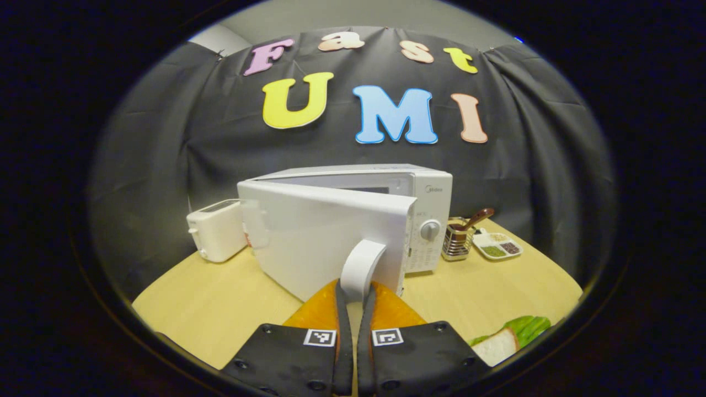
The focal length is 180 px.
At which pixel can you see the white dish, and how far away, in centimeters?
(496, 246), 41.2 centimeters

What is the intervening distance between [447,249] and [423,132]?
565 millimetres

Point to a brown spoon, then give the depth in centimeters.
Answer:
[479,218], 32.3 centimeters

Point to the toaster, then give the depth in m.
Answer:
[217, 230], 0.406 m

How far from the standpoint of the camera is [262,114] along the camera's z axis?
632 millimetres

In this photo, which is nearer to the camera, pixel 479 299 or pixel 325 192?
pixel 325 192

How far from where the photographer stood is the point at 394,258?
13.0cm

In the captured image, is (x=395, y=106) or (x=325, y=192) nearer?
(x=325, y=192)

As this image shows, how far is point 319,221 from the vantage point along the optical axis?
0.17 metres

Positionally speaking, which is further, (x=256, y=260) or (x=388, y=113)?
(x=388, y=113)

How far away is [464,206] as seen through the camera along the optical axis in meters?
0.72

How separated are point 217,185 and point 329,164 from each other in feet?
1.91

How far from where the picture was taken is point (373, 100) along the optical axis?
0.65 m

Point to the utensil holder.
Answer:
(456, 242)

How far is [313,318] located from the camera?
0.259 feet

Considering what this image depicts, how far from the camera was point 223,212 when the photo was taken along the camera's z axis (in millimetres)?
442

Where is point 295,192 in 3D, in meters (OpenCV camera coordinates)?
(-0.061, -0.011, 0.184)

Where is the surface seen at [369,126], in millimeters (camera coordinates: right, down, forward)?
(73, -357, 677)

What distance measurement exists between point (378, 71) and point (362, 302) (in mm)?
943

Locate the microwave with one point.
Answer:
(433,189)

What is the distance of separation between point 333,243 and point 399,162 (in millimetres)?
632

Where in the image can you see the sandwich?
(510, 337)

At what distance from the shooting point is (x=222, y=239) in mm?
423
